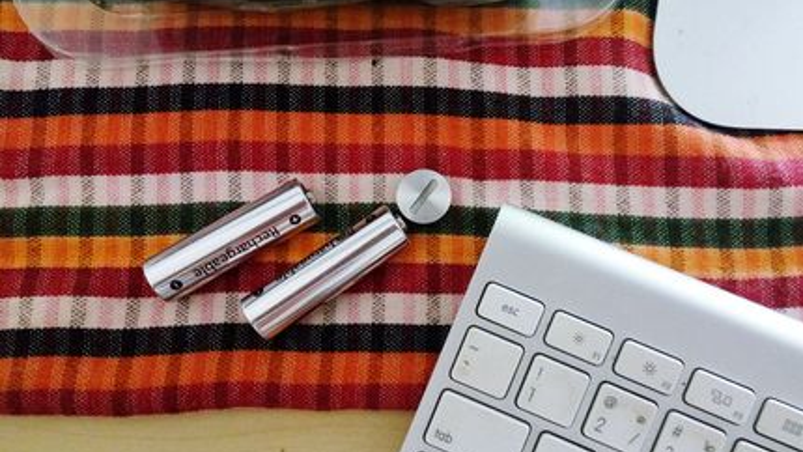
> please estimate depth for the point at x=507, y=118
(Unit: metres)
roughly 0.476 m
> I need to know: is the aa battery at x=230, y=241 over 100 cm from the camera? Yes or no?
no
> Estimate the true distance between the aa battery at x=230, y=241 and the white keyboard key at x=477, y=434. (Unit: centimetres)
roughly 8.6 cm
